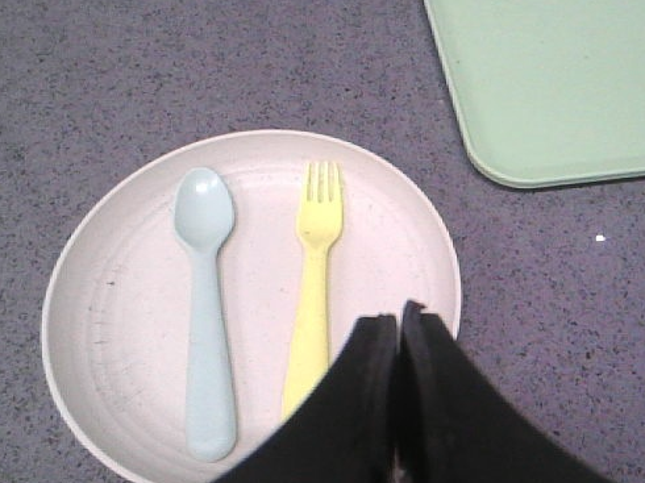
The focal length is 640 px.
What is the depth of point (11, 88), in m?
0.416
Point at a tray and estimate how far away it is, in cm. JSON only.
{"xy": [608, 49], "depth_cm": 45.4}
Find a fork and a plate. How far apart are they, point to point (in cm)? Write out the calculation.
Fork: pixel (319, 216), depth ≈ 36.4 cm
Plate: pixel (116, 296), depth ≈ 33.5 cm
Difference in the image plane ≈ 10.9 cm
Depth difference = 36.4 − 33.5 = 2.9 cm
Distance = √(difference in the image plane² + depth difference²) = √(10.9² + 2.9²) = 11.3 cm
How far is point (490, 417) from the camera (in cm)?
8.1
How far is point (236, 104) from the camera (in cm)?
41.8
